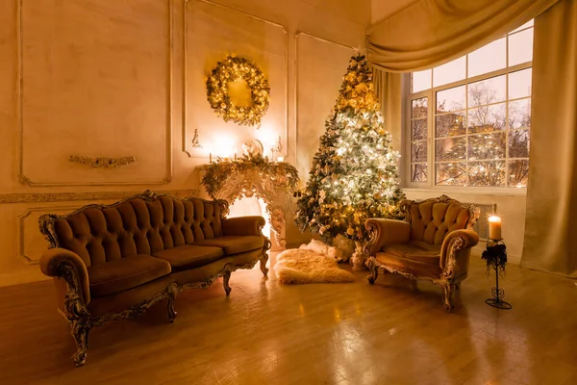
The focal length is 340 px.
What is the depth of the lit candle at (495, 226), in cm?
303.3
